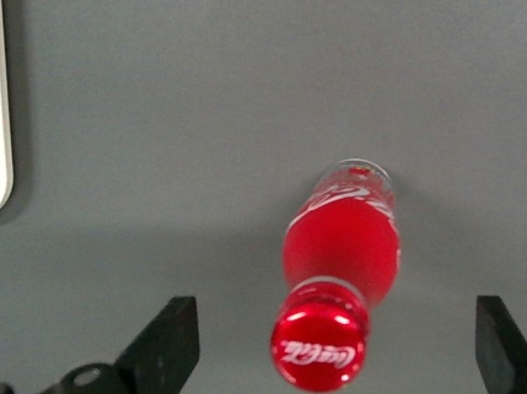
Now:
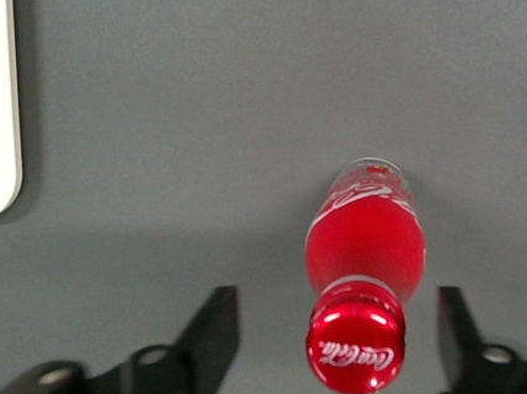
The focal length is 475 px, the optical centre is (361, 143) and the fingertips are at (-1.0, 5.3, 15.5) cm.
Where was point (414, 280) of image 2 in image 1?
[387, 280]
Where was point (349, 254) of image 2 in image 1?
[320, 255]
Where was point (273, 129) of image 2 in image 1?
[258, 131]
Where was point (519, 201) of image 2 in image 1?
[501, 202]
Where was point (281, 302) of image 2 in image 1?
[269, 301]
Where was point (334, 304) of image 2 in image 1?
[298, 305]
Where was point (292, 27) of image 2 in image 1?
[277, 31]
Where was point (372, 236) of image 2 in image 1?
[344, 237]
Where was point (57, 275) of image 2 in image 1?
[48, 275]
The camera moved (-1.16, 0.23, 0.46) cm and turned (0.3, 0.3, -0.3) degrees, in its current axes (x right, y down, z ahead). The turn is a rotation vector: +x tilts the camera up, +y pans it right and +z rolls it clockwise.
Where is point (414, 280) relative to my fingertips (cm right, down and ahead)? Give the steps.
Same point in image 1: (387, 280)
Lens distortion: small
Corrected for the turn = (387, 280) rotated by (-0.3, -0.3, 0.3) degrees = (384, 283)
Shift in x = 384 - 414 = -30 px
Pixels from centre = 384 - 361 = 23 px
Depth = (focal length * move right - pixels from centre * move ahead) / shift = (475 * (-1.16) - 23 * 0.46) / (-30) = (-551 - 10.58) / (-30) = -561.58 / (-30) = 18.7 cm
Right of the camera = (x - centre x) * depth / focal length = (414 - 361) * 18.7 / 475 = 2.1 cm
Down from the camera = (y - centre y) * depth / focal length = (280 - 143) * 18.7 / 475 = 5.4 cm
From the fingertips = (right, down, depth) - fingertips = (2.1, 5.4, 18.7) - (-1.0, 5.3, 15.5) = (3.1, 0.1, 3.2) cm
Between the fingers? no
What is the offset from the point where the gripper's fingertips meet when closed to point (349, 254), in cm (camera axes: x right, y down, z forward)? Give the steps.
Same point in image 1: (320, 255)
Lens distortion: small
Corrected for the turn = (320, 255) rotated by (-0.3, -0.3, 0.3) degrees = (317, 257)
Shift in x = 317 - 349 = -32 px
Pixels from centre = 317 - 361 = -44 px
Depth = (focal length * move right - pixels from centre * move ahead) / shift = (475 * (-1.16) - (-44) * 0.46) / (-32) = (-551 - (-20.24)) / (-32) = -530.76 / (-32) = 16.6 cm
Right of the camera = (x - centre x) * depth / focal length = (349 - 361) * 16.6 / 475 = -0.4 cm
Down from the camera = (y - centre y) * depth / focal length = (254 - 143) * 16.6 / 475 = 3.9 cm
From the fingertips = (right, down, depth) - fingertips = (-0.4, 3.9, 16.6) - (-1.0, 5.3, 15.5) = (0.6, -1.4, 1.1) cm
Between the fingers? maybe
